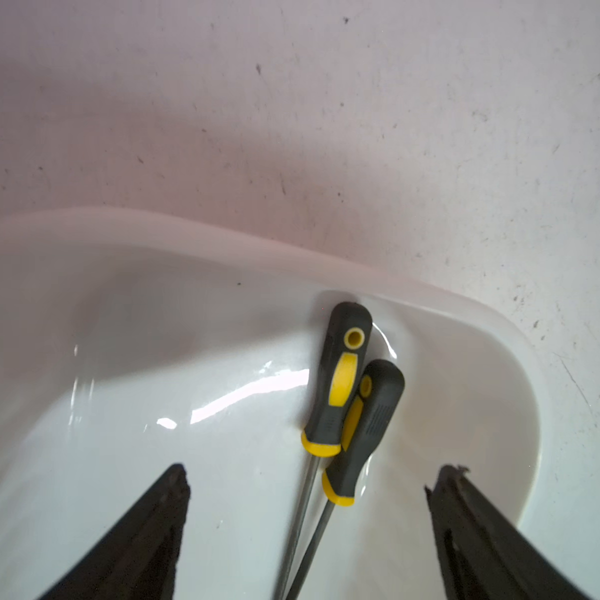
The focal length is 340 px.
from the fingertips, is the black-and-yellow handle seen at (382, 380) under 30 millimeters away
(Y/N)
N.
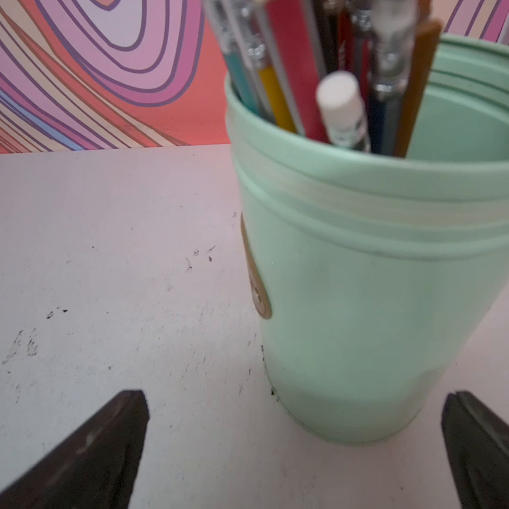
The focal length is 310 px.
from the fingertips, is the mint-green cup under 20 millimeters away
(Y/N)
N.
